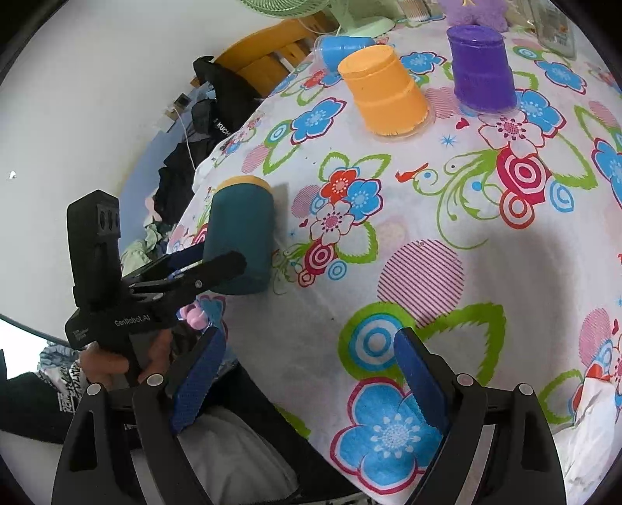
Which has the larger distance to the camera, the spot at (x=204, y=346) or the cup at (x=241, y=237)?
The more distant is the cup at (x=241, y=237).
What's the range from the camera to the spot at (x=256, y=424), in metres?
The spot at (x=256, y=424) sits about 0.36 m away.
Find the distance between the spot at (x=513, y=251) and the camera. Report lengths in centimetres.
Its depth is about 11 cm.
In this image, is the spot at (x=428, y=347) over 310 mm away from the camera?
no
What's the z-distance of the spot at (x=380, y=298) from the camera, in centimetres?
16 cm from the camera.
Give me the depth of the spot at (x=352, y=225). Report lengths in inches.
It's about 7 in away.
